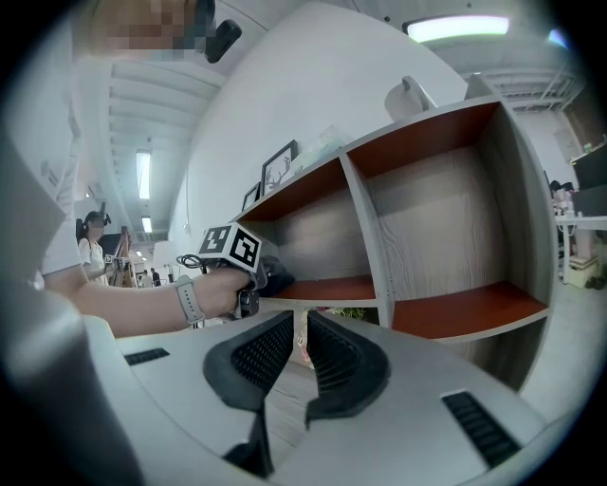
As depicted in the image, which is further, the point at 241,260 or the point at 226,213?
the point at 226,213

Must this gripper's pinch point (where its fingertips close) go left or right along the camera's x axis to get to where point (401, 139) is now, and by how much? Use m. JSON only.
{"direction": "right", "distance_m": 0.145}

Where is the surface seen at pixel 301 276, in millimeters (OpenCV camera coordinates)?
(-5, 104, 413)

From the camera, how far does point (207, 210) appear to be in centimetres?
85.7

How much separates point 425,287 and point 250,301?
338mm

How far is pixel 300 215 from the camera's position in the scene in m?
0.40

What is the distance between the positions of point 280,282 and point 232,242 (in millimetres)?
176

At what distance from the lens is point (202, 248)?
0.663 ft

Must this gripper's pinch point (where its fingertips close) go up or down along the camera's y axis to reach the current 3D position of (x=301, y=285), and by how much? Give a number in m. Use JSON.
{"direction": "down", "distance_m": 0.062}

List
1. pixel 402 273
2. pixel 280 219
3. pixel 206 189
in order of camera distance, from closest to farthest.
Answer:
pixel 402 273 < pixel 280 219 < pixel 206 189

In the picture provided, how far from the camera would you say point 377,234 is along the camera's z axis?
0.21 metres

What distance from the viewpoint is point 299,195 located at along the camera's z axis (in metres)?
0.30

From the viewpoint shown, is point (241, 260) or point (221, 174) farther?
point (221, 174)

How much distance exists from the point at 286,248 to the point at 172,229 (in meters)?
2.87

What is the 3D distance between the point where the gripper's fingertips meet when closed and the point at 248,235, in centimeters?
16.8

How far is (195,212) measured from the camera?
41.43 inches

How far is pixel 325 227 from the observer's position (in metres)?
0.35

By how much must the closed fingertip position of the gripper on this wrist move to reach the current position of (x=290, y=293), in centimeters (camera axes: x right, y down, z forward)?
(-2.0, 6.3, 19.8)

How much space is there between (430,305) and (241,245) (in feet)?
1.15

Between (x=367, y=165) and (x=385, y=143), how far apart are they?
0.06m

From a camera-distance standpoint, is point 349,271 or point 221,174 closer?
point 349,271

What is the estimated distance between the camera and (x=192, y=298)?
6.37 inches

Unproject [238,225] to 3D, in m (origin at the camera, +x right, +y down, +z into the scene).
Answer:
(-0.105, -0.026, 0.222)

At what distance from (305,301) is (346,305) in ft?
0.25

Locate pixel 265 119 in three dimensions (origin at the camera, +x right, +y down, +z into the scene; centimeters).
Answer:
(-15.1, -49.3, 46.3)

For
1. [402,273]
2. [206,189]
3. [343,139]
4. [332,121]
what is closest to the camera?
[343,139]

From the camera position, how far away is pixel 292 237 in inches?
16.58
